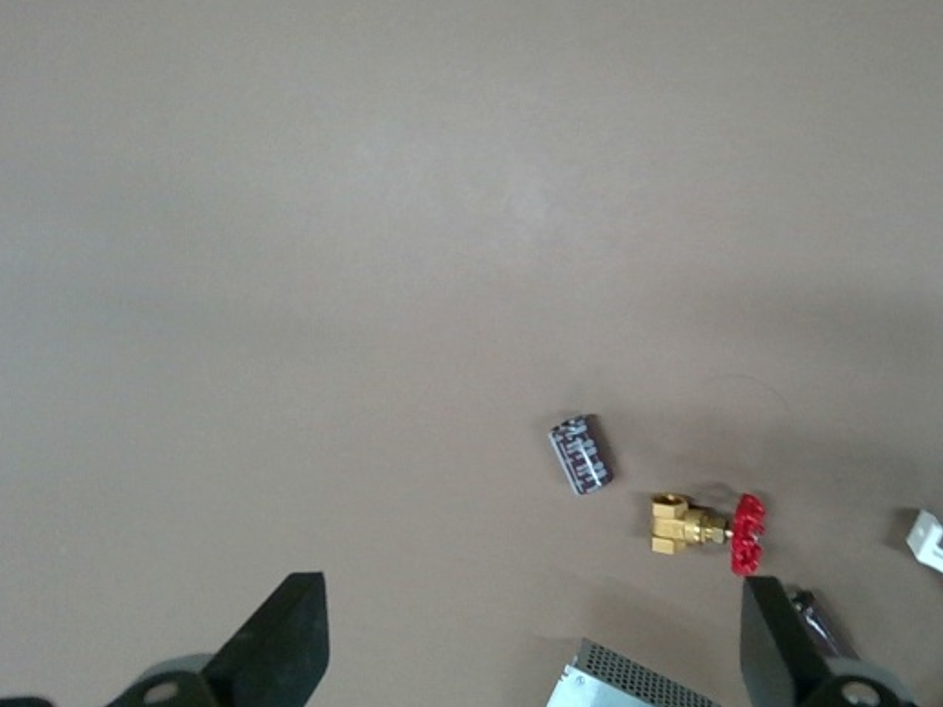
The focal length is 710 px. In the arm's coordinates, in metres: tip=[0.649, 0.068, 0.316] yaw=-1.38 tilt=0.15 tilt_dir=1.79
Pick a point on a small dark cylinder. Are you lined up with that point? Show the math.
Small dark cylinder: pixel (576, 455)
Going straight down, the gripper lands at: (634, 394)
Gap right in the image: about -0.037 m
Gap up in the image: about -0.036 m
Image right, in the arm's axes = (cos(yaw), sin(yaw)) = (cos(-1.38), sin(-1.38)) = (0.190, -0.982)
Image up, in the arm's axes = (-sin(yaw), cos(yaw)) = (0.982, 0.190)
Move = gap right * image right + gap up * image up = -0.037 * (0.190, -0.982) + (-0.036) * (0.982, 0.190) = (-0.042, 0.029) m
New position = tip + move = (0.649, 0.068) + (-0.042, 0.029) = (0.607, 0.097) m
Distance to move = sqrt((-0.042)^2 + 0.029^2) = 0.051 m
Lined up (within 0.02 m)? 0.051 >= 0.02, so no
